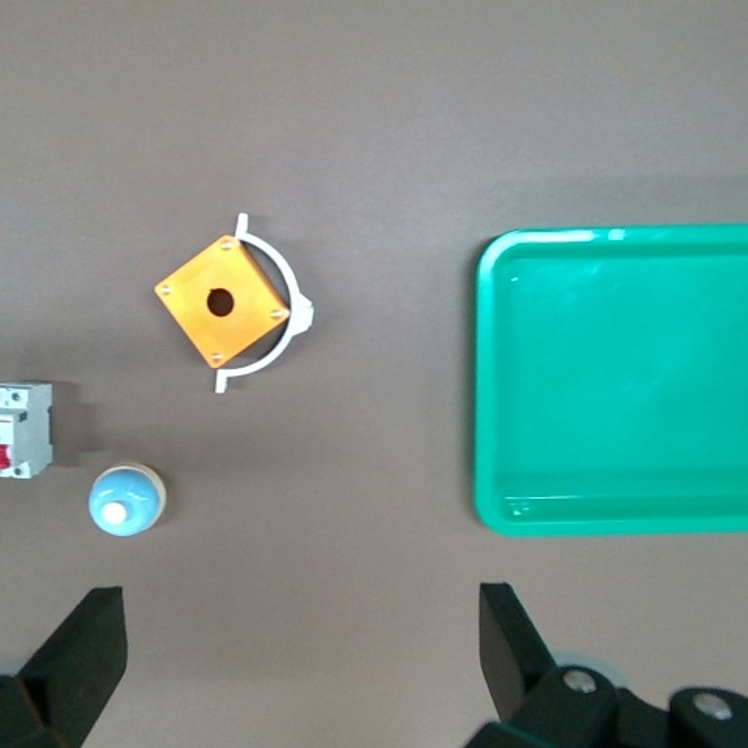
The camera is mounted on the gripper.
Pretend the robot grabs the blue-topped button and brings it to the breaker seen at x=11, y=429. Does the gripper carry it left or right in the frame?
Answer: Left.
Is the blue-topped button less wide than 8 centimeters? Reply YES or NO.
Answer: YES.
